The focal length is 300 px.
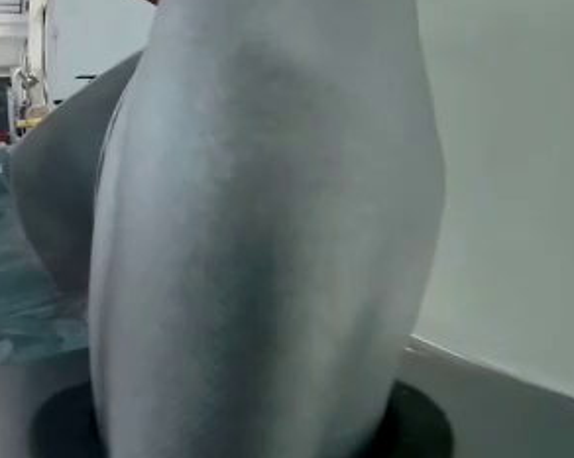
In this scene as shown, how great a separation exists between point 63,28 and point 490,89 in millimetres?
2102

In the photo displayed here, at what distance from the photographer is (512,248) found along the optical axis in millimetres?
403

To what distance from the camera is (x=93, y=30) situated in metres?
0.827

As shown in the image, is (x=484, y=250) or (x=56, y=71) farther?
(x=56, y=71)

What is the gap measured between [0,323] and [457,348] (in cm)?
76.8

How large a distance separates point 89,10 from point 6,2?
638.6cm

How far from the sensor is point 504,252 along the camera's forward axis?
411 millimetres

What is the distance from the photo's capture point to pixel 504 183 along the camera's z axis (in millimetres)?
387

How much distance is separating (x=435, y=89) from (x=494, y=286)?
31.5cm

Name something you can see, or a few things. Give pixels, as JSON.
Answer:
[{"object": "grey umbrella", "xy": [258, 185]}]

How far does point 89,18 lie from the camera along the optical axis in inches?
33.08

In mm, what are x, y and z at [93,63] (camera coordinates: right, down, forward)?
(-732, -611, 870)

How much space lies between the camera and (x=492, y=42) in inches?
13.07

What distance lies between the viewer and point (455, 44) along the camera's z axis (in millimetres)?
364

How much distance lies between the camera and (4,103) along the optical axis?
3.935 feet

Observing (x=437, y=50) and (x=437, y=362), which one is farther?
(x=437, y=362)

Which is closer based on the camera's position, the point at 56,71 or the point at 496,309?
the point at 496,309

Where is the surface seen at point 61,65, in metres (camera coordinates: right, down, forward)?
(-1.416, -0.994, 1.372)
